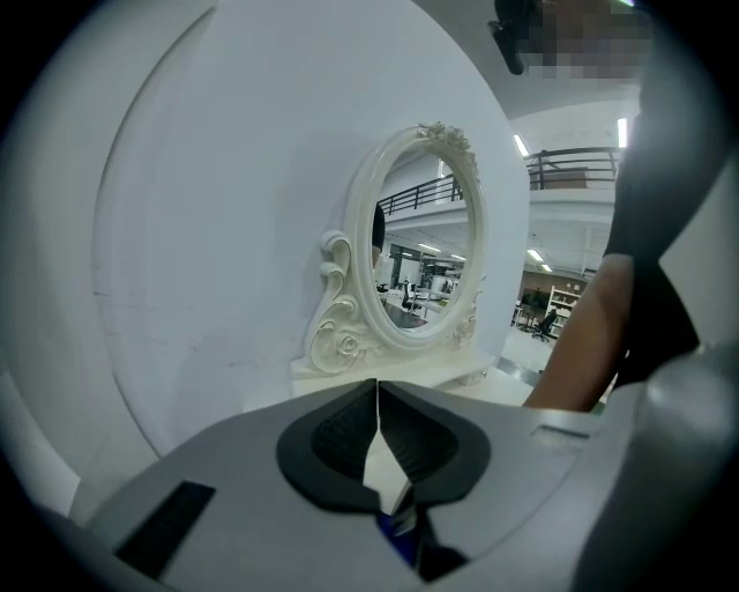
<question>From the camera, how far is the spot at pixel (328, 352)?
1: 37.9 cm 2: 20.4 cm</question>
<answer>1</answer>
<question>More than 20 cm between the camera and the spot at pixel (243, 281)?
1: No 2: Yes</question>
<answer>2</answer>
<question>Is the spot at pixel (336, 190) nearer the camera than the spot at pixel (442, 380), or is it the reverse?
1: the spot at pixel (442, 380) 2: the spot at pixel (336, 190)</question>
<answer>2</answer>
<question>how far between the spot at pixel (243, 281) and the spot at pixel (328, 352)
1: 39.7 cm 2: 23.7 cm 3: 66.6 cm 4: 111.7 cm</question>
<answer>2</answer>
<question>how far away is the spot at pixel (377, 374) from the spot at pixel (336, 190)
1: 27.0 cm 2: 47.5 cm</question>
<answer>2</answer>
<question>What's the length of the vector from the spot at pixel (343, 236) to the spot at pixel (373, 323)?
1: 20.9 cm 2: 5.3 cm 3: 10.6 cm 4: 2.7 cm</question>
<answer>1</answer>
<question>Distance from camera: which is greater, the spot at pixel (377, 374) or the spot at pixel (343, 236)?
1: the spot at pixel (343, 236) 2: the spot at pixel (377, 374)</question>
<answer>2</answer>
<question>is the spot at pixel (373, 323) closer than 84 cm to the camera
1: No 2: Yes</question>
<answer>2</answer>
